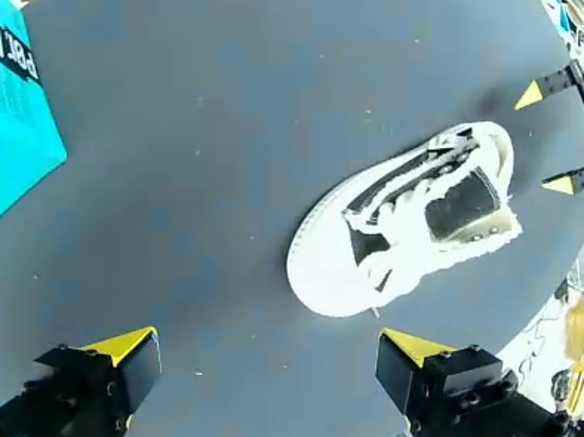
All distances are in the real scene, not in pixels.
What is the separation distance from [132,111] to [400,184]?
23.6cm

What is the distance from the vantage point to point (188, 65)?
0.823 ft

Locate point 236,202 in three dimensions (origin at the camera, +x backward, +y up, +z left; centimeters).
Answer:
(-26.2, 1.4, 4.7)

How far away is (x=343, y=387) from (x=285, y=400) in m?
0.061

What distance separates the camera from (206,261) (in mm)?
258

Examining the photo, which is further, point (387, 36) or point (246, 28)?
point (387, 36)

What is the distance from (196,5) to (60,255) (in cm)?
27.8

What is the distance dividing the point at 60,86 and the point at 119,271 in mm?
195

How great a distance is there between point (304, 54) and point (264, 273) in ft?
0.685

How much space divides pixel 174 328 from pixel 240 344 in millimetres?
62

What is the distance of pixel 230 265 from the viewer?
263 mm

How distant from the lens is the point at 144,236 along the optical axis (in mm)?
247

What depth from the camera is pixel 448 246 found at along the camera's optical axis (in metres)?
0.208

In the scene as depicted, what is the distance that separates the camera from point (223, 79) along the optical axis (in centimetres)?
25.7

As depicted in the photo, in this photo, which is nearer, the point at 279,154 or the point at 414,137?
the point at 279,154

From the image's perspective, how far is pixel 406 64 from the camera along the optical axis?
0.293 metres

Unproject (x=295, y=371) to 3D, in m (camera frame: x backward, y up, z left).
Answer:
(-0.277, -0.147, -0.005)

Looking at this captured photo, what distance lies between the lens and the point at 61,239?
0.231m

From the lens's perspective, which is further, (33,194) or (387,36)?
(387,36)

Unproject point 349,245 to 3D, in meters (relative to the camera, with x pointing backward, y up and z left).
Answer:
(-0.227, -0.019, -0.042)

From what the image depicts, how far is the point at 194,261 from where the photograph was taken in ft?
0.841
